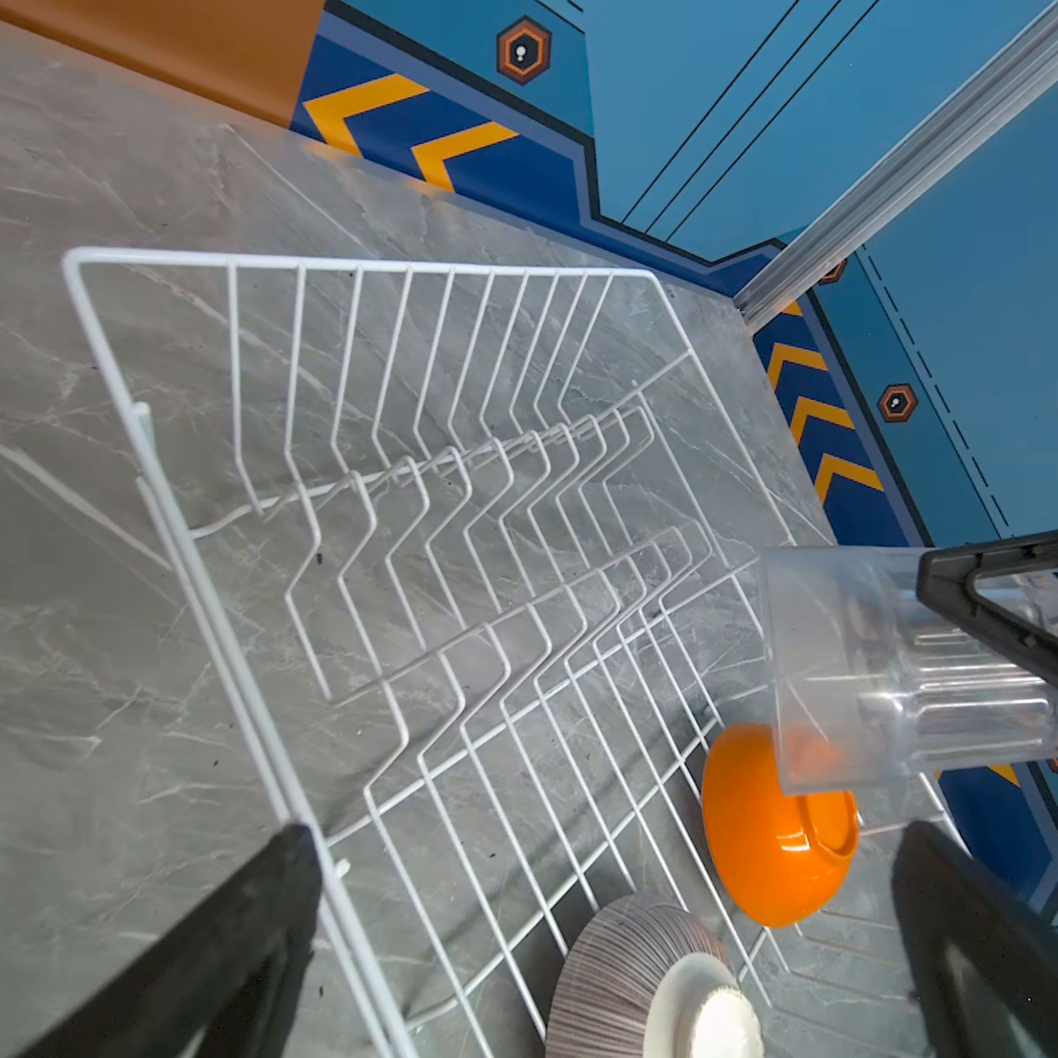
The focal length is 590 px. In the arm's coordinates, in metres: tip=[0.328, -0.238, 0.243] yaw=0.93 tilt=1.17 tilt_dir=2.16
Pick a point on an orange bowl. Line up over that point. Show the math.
Orange bowl: pixel (783, 843)
Where the gripper would land: (255, 913)
Gap right in the picture ≈ 0.259 m
Gap up in the picture ≈ 0.035 m
Picture right, in the arm's axes = (cos(yaw), sin(yaw)) = (cos(0.93), sin(0.93)) = (0.598, 0.802)
Picture up, in the arm's axes = (-sin(yaw), cos(yaw)) = (-0.802, 0.598)
Move = gap right * picture right + gap up * picture up = 0.259 * (0.598, 0.802) + 0.035 * (-0.802, 0.598) = (0.127, 0.229) m
New position = tip + move = (0.328, -0.238) + (0.127, 0.229) = (0.455, -0.009) m
Distance to move = sqrt(0.127^2 + 0.229^2) = 0.262 m
Lined up already (within 0.02 m)? 0.262 >= 0.02, so no
